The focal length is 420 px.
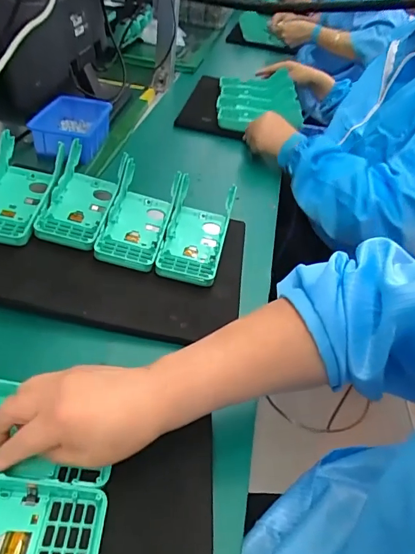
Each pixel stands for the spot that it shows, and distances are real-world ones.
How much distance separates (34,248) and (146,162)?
1.390 feet

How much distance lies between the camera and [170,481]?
33.4 centimetres

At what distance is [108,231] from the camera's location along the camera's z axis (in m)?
0.53

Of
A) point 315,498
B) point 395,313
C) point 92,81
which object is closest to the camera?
point 395,313

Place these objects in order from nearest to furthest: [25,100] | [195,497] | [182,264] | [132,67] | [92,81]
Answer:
[195,497] → [182,264] → [25,100] → [92,81] → [132,67]

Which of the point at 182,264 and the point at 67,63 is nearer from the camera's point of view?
the point at 182,264

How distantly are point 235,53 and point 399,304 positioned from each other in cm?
148.7

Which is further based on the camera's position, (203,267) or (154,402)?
(203,267)

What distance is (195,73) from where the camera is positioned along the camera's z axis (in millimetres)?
1169

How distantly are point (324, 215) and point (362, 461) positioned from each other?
1.342 ft

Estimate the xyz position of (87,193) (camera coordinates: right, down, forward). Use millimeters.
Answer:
(-167, -116, 586)

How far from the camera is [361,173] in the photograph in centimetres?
68.3

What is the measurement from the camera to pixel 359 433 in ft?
2.00

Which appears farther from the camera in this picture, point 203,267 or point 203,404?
point 203,267

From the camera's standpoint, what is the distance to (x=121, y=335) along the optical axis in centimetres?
45.5

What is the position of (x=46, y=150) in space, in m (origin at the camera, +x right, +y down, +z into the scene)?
(-0.256, -0.202, 0.670)

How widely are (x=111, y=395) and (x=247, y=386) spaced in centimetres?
10.5

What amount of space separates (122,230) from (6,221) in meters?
0.14

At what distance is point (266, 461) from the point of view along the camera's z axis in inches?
24.79

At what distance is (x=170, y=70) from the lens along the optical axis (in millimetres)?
1016

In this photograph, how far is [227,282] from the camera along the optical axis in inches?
20.96

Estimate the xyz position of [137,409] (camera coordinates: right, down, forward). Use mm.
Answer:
(-49, 93, 298)

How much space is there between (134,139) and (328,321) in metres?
0.61
